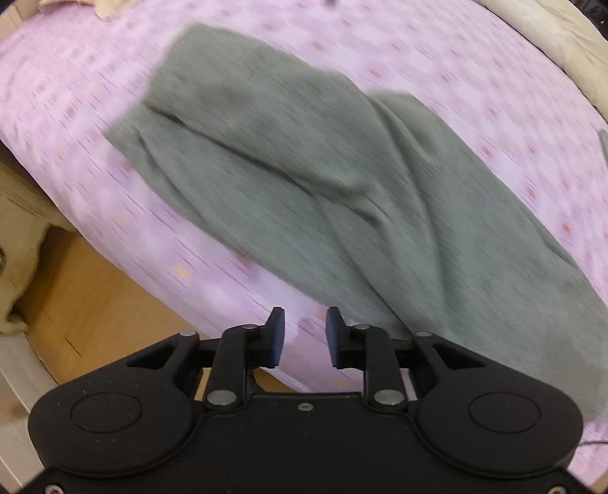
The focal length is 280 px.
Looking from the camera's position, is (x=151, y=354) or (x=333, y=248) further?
(x=333, y=248)

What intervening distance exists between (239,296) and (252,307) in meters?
0.011

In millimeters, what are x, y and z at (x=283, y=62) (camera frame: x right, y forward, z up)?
(-20, 201, 162)

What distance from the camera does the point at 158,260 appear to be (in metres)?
0.189

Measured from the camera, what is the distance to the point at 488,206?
8.10 inches

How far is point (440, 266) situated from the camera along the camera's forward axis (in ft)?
0.638

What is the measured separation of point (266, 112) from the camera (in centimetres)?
19.5

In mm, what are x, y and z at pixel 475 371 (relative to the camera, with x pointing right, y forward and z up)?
(48, 65, -33)

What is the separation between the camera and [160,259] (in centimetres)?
18.9

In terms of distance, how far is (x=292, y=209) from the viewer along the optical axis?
0.189m

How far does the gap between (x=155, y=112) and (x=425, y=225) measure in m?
0.234

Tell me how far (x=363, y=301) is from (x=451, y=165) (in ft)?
0.436

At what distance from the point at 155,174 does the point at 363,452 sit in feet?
0.704

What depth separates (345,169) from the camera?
19.9 centimetres

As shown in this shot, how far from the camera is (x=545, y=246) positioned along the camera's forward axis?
206mm

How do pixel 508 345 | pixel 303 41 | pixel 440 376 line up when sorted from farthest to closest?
pixel 303 41
pixel 508 345
pixel 440 376

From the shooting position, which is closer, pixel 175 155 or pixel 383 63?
pixel 175 155

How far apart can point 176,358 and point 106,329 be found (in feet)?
3.057

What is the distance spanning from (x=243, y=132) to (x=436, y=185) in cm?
15.1

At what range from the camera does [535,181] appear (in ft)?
0.866

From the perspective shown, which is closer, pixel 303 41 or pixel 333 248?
pixel 333 248

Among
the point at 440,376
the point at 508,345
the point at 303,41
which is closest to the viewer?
the point at 440,376

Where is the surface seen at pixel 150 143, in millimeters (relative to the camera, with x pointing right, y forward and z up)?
(-119, 181, 84)
